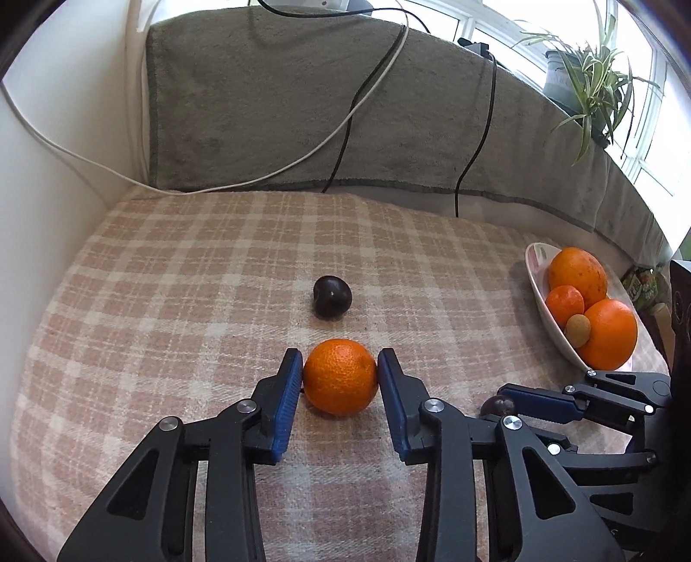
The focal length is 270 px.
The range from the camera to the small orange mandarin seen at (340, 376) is 108 millimeters.
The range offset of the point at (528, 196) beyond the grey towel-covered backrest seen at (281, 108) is 86 millimeters.
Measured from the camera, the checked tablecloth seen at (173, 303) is 146 millimeters away.
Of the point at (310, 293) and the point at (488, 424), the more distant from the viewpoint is the point at (310, 293).
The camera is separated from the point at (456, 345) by 164 millimeters.
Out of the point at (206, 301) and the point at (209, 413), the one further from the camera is the point at (206, 301).
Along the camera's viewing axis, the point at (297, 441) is 109 millimeters out.
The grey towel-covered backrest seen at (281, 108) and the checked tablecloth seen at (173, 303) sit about 198 millimeters from each other.
